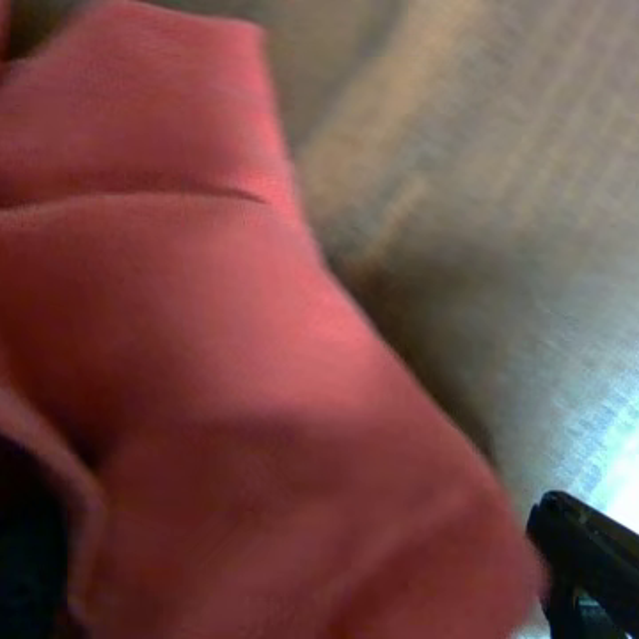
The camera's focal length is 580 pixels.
In this camera frame, the fingers aim at the coral cloth near [23, 258] once they move up.
Looking down the gripper's axis, the fingertips are behind the coral cloth near [23, 258] by 2.0 centimeters.
Taken left-right from the claw, the coral cloth near [23, 258] is located 4.5 centimeters to the left.
